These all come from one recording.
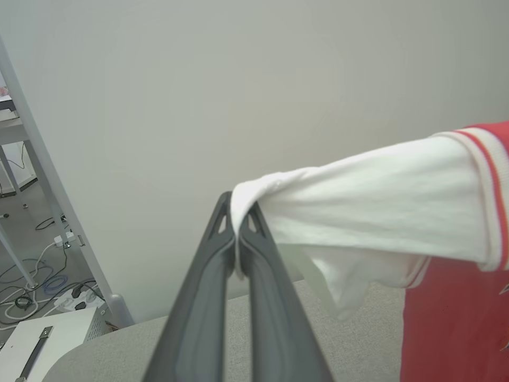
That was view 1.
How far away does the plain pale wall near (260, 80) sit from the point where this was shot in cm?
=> That's 54 cm.
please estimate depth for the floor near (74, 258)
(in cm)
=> Close to 131 cm.
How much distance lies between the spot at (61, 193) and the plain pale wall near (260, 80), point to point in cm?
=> Straight line: 53 cm.
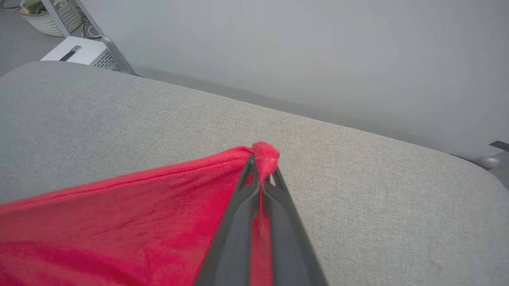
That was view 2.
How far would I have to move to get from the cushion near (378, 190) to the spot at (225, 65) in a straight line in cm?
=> Around 45 cm.
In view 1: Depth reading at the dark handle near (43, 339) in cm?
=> Its depth is about 69 cm.
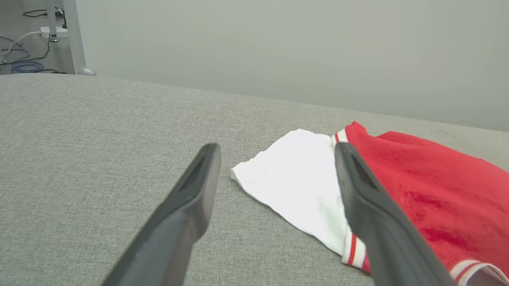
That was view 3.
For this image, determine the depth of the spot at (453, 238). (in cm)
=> Depth: 23 cm.
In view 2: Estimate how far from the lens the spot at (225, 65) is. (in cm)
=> Maybe 53 cm.
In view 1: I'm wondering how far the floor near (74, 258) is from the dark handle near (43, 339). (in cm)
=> Looks like 72 cm.
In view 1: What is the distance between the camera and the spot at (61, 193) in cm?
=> The camera is 57 cm from the spot at (61, 193).
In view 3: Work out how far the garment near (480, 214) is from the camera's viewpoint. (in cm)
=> The camera is 23 cm from the garment near (480, 214).
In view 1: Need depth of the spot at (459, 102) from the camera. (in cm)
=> Roughly 65 cm from the viewpoint.
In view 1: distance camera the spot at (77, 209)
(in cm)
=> Around 59 cm.
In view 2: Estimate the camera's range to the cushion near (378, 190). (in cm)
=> The cushion near (378, 190) sits about 27 cm away.
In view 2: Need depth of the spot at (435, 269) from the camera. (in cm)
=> 22 cm, roughly.
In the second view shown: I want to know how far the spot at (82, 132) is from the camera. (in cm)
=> Roughly 31 cm.
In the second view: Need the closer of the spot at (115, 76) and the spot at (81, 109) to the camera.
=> The spot at (81, 109).
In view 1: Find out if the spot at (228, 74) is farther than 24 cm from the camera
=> Yes.
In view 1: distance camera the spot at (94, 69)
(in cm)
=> Depth: 46 cm.
